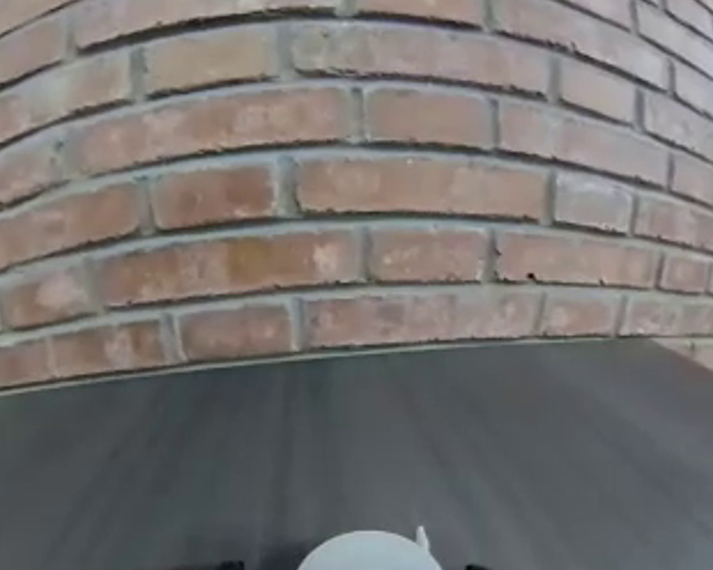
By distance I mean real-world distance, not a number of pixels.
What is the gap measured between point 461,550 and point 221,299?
0.887ft

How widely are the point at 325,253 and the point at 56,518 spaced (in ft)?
0.89

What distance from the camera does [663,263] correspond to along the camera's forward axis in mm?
366

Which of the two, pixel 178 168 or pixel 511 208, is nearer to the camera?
pixel 178 168

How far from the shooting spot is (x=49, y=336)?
279 millimetres

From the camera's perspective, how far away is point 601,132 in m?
0.33

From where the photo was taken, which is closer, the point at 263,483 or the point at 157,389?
the point at 263,483

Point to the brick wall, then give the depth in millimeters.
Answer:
(311, 143), 297 millimeters

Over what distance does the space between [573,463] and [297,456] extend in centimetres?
15.8

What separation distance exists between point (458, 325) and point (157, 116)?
0.33 metres

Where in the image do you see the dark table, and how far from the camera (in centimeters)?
(585, 417), 20.2 centimeters

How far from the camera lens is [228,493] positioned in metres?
0.14

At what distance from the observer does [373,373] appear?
0.28 meters

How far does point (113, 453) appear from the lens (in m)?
0.18

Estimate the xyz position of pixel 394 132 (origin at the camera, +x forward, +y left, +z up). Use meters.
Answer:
(0.304, -0.032, 0.132)

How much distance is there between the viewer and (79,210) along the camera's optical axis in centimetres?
27.2

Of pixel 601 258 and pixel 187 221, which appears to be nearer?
pixel 187 221

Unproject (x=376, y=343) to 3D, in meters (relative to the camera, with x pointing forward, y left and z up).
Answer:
(0.329, -0.019, -0.055)

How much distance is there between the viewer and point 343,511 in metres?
0.13
